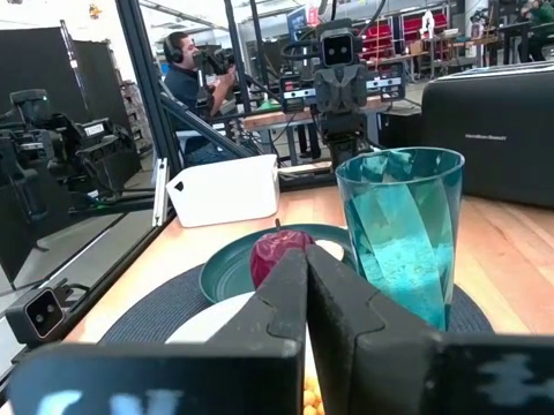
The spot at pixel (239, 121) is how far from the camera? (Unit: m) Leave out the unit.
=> 2.27
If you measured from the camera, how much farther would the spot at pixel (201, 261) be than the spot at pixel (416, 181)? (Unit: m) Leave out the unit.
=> 0.32
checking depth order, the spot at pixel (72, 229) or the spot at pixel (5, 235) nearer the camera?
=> spot at pixel (5, 235)
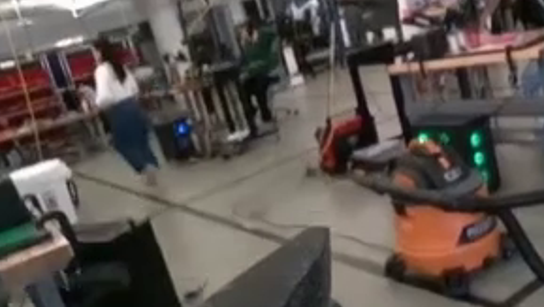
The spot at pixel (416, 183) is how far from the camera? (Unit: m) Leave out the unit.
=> 2.85
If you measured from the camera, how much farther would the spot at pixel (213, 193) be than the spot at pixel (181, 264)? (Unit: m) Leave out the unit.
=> 1.52
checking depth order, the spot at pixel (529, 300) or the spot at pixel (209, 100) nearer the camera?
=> spot at pixel (529, 300)
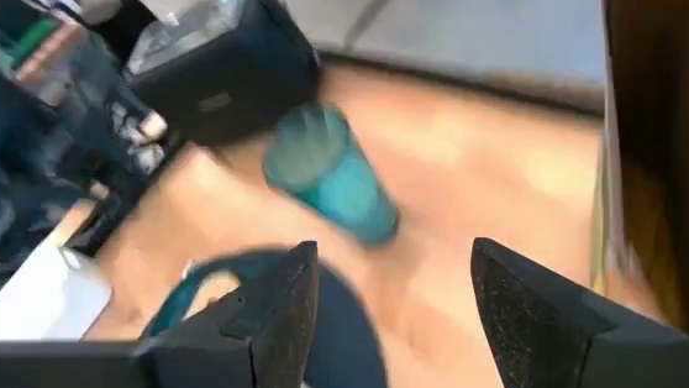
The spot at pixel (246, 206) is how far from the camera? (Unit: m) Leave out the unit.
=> 0.60
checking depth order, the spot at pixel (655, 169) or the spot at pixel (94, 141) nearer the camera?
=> spot at pixel (655, 169)
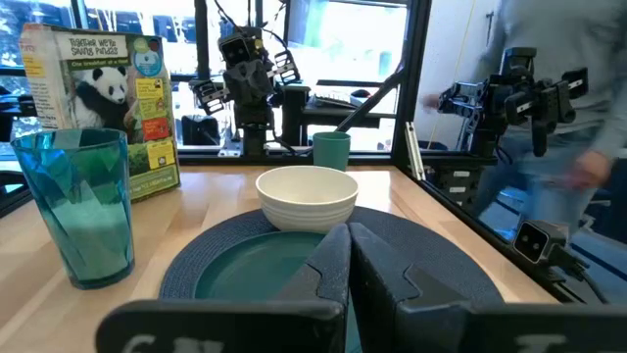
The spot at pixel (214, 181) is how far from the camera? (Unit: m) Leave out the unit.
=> 0.65
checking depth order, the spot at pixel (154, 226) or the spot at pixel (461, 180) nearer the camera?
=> spot at pixel (154, 226)
